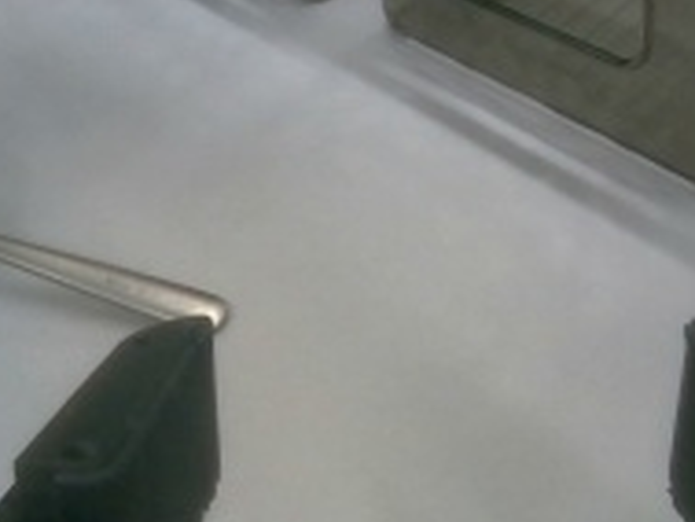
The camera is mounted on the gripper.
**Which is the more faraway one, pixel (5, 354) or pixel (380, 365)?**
Pixel (5, 354).

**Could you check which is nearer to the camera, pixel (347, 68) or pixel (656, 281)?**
Pixel (656, 281).

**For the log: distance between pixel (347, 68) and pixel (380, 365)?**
12.7 centimeters.

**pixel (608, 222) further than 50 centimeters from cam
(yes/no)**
No.

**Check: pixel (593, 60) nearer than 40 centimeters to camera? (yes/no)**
Yes.

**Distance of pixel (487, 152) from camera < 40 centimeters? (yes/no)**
Yes.

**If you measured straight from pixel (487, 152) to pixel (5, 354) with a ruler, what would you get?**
16.0 centimeters.

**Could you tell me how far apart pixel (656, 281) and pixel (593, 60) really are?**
6.4 centimeters.

